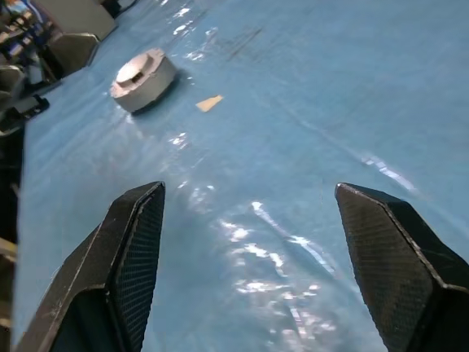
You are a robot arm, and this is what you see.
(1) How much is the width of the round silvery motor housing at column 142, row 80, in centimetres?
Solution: 8.0 centimetres
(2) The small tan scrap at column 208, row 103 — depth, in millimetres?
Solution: 335 millimetres
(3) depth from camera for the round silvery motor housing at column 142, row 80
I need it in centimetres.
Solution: 37.1 centimetres
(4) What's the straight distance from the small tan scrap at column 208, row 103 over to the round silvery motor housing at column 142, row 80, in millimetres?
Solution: 91 millimetres
